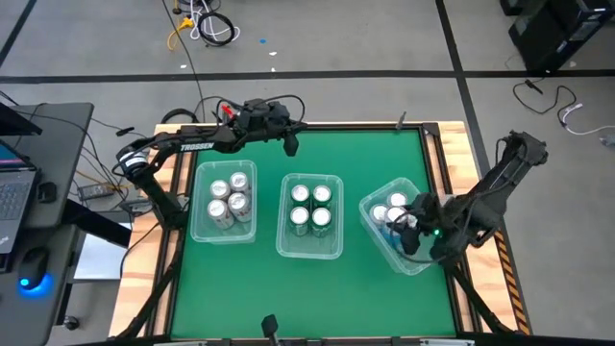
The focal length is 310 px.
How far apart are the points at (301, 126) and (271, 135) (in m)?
0.105
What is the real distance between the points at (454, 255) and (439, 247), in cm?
3.1
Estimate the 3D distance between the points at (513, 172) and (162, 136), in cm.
79.1
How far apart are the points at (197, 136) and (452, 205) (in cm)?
73.9
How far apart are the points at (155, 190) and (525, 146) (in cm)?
90.4
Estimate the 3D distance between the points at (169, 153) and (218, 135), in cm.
13.9
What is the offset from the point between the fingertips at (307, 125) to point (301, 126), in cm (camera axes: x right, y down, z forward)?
-1.8, 0.7, -2.4
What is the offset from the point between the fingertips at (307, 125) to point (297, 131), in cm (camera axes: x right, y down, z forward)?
-3.0, 2.1, -1.9
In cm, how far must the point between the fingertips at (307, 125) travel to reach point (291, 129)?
7.7
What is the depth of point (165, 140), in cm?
70.6
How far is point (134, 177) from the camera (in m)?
0.684
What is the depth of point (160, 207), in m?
0.880
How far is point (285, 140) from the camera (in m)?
0.893
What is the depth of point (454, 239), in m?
0.652
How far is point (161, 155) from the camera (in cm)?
70.7
